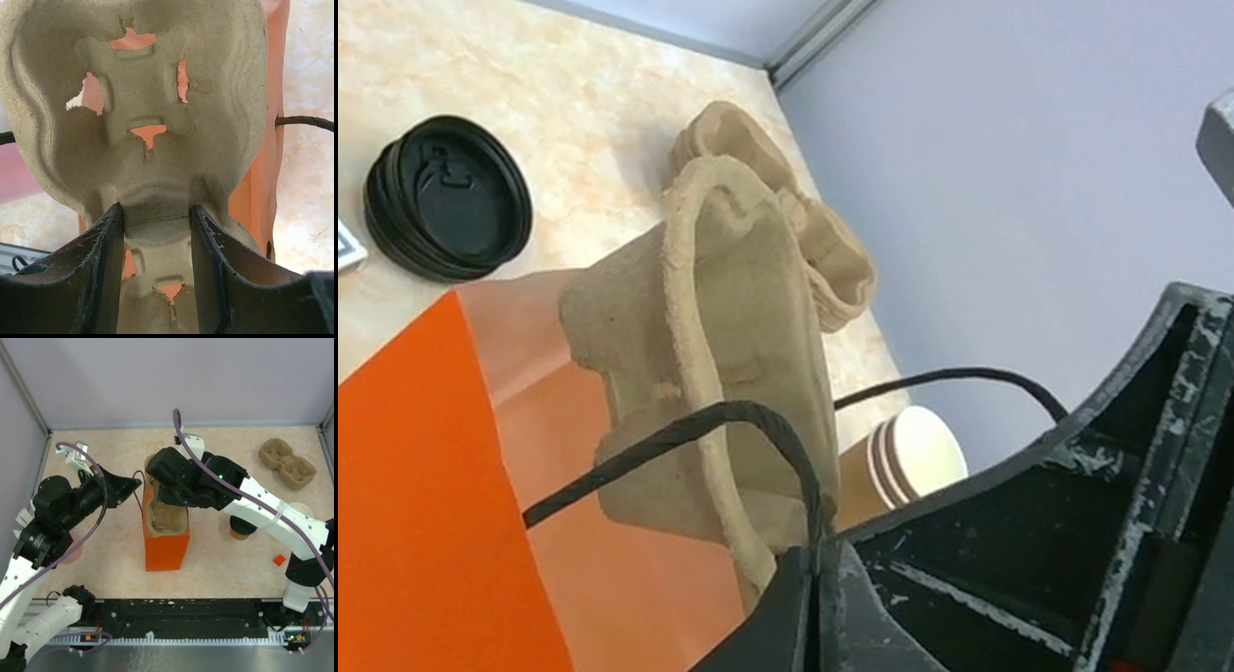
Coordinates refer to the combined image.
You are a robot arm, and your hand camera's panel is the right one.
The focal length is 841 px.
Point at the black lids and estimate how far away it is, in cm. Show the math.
Position in the image: (449, 195)
Edges: (380, 248), (512, 160)
Apparent span = √((512 − 380)² + (248 − 160)²) = 159 px
Physical span ≈ 10.1 cm
Distance from the camera = focal length × physical span ÷ apparent span = 841 × 10.1 ÷ 159 = 53.4 cm
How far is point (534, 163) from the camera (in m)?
0.63
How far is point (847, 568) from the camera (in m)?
0.13
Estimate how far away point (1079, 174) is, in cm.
81.3
